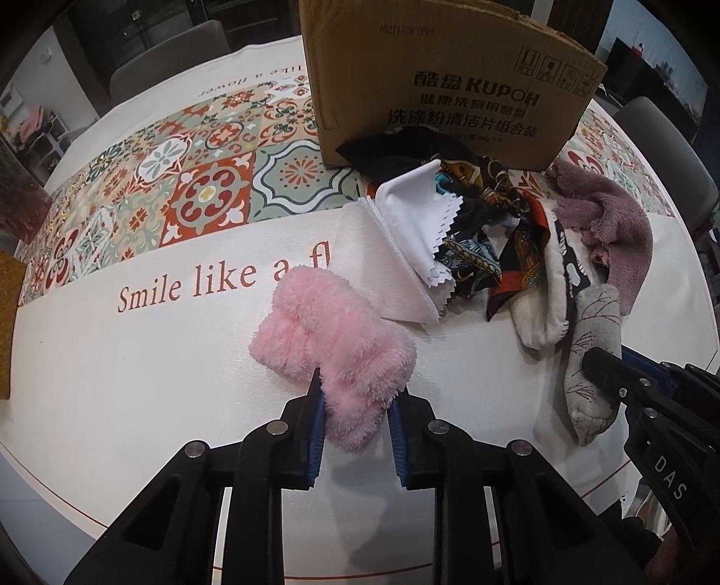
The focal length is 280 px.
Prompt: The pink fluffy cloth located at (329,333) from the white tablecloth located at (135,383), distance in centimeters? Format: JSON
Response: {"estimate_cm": 18.3}

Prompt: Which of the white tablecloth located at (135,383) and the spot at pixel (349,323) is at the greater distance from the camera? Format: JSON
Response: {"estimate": "white tablecloth located at (135,383)"}

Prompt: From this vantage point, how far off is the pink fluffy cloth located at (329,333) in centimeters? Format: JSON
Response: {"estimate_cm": 10.6}

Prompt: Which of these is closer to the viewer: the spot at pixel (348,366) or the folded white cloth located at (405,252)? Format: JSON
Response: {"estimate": "spot at pixel (348,366)"}

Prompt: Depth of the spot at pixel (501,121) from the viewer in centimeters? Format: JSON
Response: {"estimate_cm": 16.5}

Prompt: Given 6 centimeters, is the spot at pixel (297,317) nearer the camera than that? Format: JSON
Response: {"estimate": false}

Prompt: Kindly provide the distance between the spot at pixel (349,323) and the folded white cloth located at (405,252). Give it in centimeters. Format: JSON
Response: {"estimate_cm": 5.7}

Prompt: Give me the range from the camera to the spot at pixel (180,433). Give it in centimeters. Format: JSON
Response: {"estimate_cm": 15.2}

